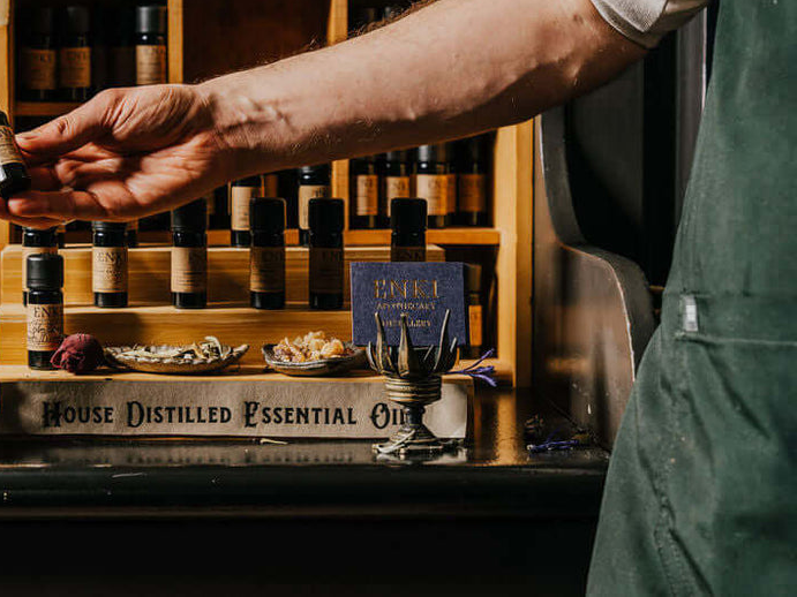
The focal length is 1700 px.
Tell me the distance between the dark blue card near (408, 300) and the small ceramic dish near (314, 364). Just about 0.077 m.
Measure the essential oil bottle near (44, 308) for me, longest side. Around 0.081 m, longest side.
For my lab report, what is the width of the essential oil bottle near (44, 308)? About 0.027 m.
Tell me the actual length of the small ceramic dish near (314, 364). It measures roughly 0.065 m.
gripper aperture needed for the dark blue card near (408, 300)? Probably around 0.075 m.
